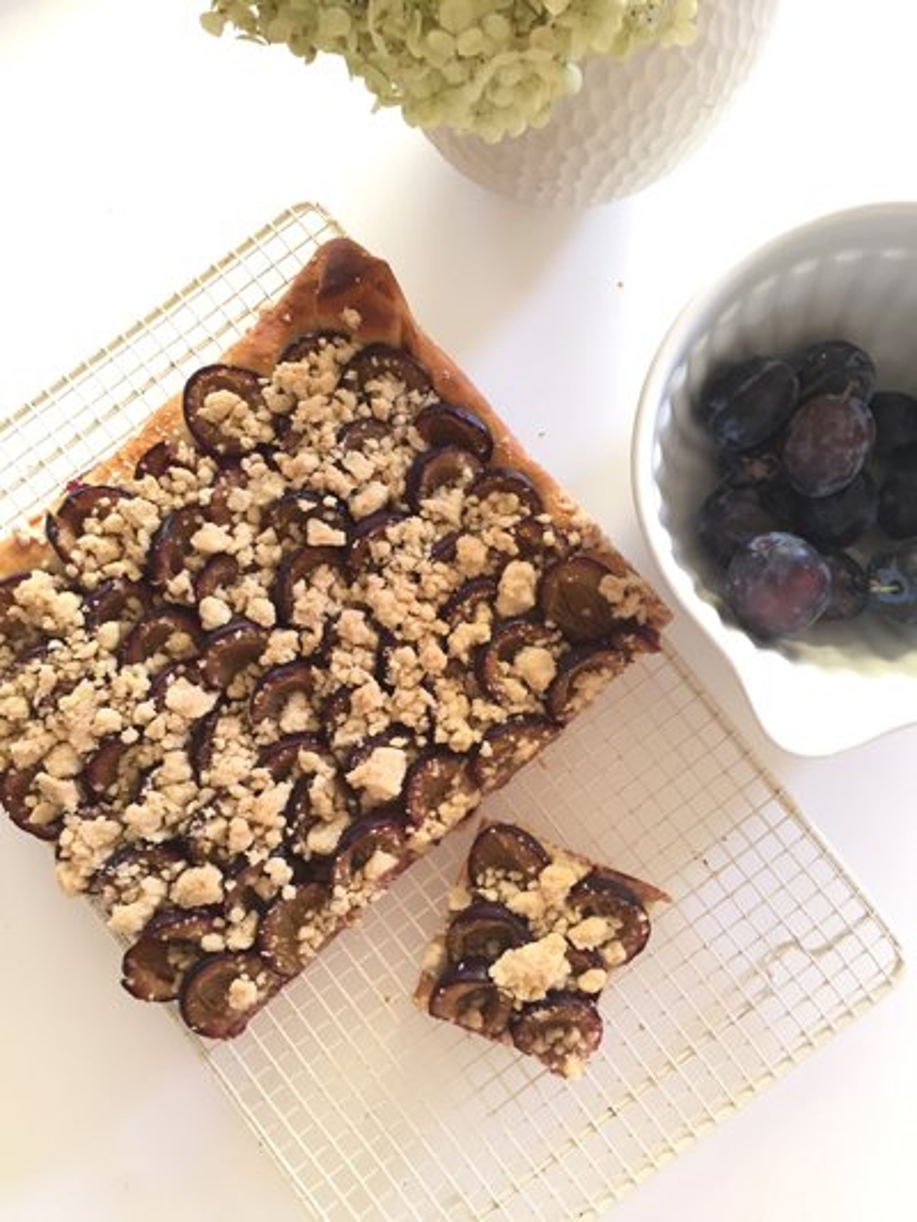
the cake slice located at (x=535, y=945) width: 0.083 m
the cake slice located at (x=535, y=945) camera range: 0.908 m
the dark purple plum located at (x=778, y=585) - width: 0.041 m
